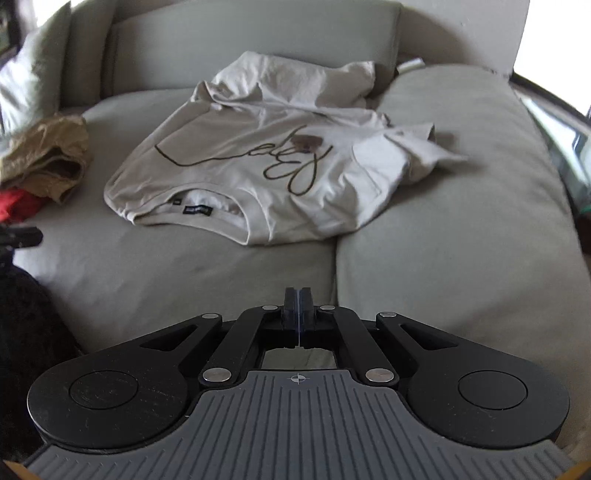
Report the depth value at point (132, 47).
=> 58.1 cm.
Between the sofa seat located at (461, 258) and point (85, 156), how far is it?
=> 57.3 cm.
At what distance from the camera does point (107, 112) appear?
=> 52.0 cm.
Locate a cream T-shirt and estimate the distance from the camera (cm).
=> (258, 162), 35.2 cm
